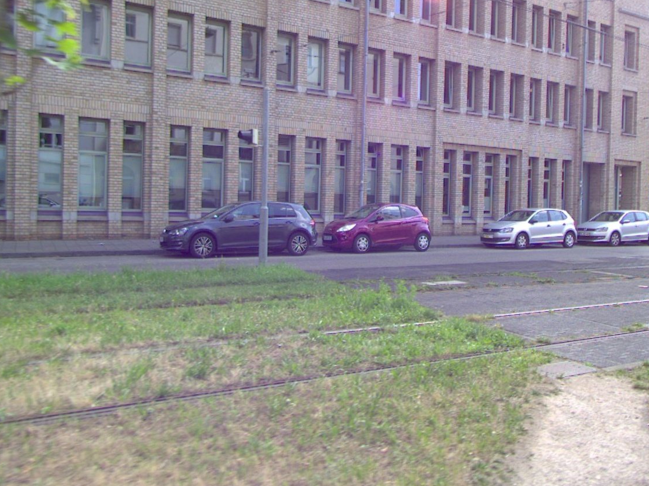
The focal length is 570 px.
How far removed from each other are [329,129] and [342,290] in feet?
44.8

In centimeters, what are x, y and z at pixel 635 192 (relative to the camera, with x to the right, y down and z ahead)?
(1674, -260, 2996)

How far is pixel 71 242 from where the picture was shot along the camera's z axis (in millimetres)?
15547

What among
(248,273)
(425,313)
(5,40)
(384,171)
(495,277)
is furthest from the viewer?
(384,171)

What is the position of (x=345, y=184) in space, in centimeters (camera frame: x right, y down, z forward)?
(80, -215, 2179)

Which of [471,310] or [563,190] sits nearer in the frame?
[471,310]

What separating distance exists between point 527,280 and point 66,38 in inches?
387

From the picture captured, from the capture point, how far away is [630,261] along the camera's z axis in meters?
14.4

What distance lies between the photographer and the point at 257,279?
9.61m

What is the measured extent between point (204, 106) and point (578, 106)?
18457 millimetres

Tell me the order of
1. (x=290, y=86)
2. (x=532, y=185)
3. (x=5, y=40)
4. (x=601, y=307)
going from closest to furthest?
(x=5, y=40), (x=601, y=307), (x=290, y=86), (x=532, y=185)

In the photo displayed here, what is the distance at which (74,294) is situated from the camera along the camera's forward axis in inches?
317

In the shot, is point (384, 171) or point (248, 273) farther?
point (384, 171)

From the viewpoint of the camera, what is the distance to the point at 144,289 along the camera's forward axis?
27.8ft

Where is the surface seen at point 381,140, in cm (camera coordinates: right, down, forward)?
(228, -390, 2235)

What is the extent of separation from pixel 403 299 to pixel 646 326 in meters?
2.97

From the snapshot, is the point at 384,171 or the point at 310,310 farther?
the point at 384,171

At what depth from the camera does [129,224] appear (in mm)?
18323

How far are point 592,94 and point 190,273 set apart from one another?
25.2m

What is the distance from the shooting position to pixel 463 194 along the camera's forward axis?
2515cm

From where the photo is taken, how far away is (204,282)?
9.26 meters

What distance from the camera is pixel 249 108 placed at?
775 inches

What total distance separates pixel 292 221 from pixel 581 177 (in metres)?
20.2
